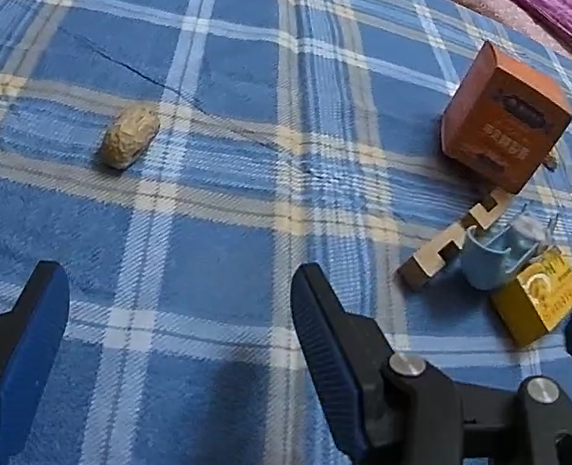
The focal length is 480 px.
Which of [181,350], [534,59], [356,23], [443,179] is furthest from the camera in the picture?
[534,59]

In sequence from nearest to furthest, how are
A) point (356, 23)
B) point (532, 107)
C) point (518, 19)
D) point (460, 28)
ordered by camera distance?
point (532, 107), point (356, 23), point (460, 28), point (518, 19)

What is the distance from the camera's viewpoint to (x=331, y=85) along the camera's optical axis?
0.218 meters

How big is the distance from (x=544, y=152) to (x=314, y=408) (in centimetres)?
14.7

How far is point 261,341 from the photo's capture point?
14.2cm

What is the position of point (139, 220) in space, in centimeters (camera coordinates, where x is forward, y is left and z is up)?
(14.8, 4.6, 0.3)

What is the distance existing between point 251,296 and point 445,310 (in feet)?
0.245

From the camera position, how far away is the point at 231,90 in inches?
7.63

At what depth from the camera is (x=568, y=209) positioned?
23.9 centimetres

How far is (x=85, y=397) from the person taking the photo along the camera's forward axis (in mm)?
114

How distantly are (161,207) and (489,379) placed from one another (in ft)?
0.438

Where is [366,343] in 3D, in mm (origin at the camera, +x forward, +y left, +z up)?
(94, -16, -22)

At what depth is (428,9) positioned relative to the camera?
0.311 metres

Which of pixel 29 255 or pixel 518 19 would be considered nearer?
pixel 29 255

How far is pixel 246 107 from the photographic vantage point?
0.625 feet

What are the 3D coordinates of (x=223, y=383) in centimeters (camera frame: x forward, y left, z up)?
(13.1, 1.6, -4.3)

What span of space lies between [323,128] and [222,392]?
0.117 meters

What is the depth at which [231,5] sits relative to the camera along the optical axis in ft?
0.753

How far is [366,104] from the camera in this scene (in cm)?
22.0

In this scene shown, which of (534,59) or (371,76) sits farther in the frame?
(534,59)

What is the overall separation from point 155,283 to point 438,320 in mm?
100

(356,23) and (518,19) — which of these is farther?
(518,19)

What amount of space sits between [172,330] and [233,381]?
0.075 ft
